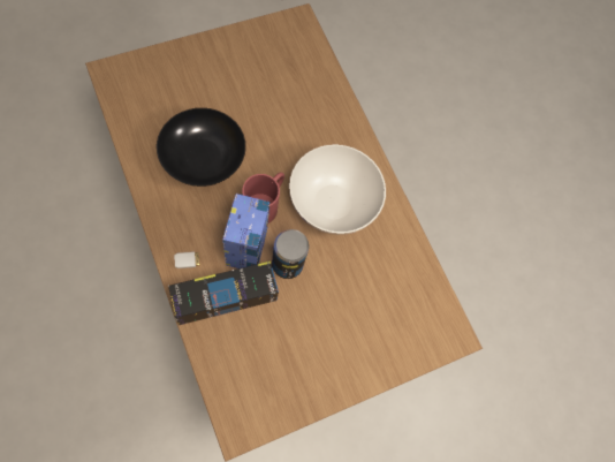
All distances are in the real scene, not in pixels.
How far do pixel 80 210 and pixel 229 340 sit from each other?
0.973m

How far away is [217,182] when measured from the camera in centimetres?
119.2

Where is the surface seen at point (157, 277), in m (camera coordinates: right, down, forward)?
(-0.472, 0.145, 1.801)

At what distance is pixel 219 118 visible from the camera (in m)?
1.261

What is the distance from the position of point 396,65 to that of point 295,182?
1.159 meters

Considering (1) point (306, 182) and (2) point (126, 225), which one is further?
(2) point (126, 225)

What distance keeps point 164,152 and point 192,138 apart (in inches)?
3.02

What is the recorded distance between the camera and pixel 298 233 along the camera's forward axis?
1088 mm

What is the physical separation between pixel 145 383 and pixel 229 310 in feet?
2.329

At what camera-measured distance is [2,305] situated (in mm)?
1724

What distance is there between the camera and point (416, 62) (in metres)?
2.190

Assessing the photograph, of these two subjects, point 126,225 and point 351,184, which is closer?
point 351,184

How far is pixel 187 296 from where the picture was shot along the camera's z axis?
107.5 cm

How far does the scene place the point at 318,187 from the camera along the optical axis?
4.118 feet

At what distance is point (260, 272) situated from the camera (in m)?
1.106

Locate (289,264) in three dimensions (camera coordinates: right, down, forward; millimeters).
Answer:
(-34, 63, 1082)

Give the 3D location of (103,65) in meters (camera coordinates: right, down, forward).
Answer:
(-0.466, -0.378, 1.317)

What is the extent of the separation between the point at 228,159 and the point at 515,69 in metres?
1.449

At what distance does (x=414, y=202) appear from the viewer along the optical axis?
6.501 ft

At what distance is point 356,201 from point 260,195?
207 mm
